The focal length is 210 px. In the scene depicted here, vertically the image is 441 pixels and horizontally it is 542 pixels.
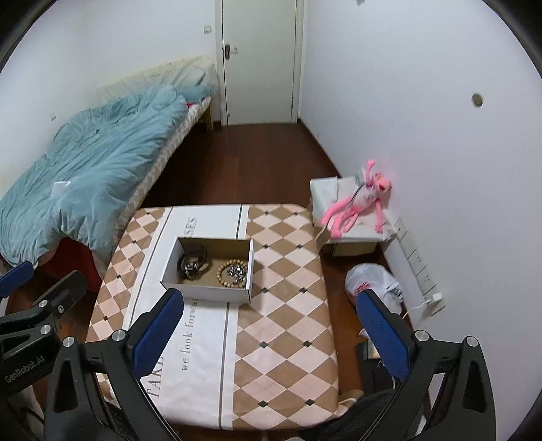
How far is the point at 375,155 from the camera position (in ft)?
3.03

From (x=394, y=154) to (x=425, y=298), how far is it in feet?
2.06

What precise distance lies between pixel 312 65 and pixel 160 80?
1619 millimetres

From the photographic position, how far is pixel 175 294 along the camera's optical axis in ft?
0.33

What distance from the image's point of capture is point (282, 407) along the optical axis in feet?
0.90

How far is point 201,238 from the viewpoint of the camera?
44.8 cm

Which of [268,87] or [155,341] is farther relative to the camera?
[268,87]

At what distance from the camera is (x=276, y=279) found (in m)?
0.46

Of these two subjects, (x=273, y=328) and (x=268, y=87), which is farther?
(x=268, y=87)

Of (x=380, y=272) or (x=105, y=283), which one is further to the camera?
(x=380, y=272)

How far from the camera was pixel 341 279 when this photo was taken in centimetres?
94.9

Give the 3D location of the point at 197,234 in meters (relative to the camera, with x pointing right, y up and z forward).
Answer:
(-0.194, -0.011, 0.547)

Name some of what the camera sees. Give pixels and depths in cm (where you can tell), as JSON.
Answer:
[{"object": "open cardboard box", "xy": [207, 292], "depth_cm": 38.4}, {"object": "wooden bead bracelet", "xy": [226, 271]}]

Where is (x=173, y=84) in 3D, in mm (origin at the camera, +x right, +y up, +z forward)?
(-1043, 1597, 1688)

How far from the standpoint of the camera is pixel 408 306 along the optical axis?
28.71 inches

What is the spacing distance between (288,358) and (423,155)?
79.3cm

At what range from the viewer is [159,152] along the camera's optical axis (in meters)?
0.88

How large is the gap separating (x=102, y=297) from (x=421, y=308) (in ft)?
3.57
